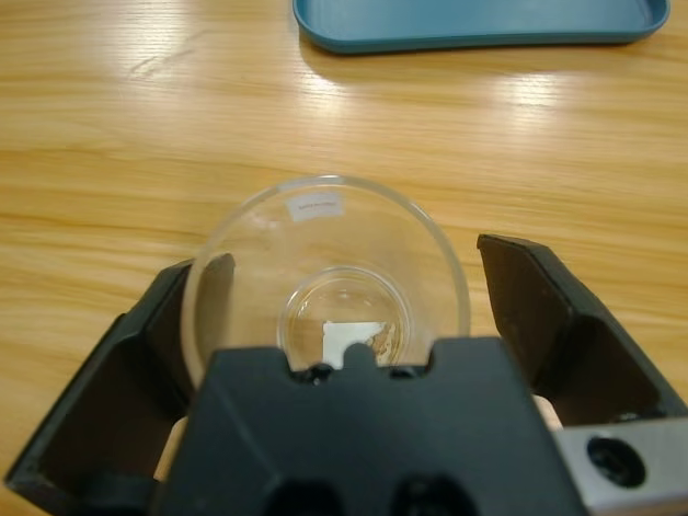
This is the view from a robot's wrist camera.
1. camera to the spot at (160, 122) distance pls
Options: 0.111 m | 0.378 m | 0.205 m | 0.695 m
0.205 m
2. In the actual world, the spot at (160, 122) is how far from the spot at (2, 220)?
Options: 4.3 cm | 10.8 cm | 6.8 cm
10.8 cm
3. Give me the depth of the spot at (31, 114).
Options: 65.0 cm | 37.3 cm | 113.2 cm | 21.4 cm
21.4 cm
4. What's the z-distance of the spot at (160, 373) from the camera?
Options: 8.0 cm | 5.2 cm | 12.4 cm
8.0 cm
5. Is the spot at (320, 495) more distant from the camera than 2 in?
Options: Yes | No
No
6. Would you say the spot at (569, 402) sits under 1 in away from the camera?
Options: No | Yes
No
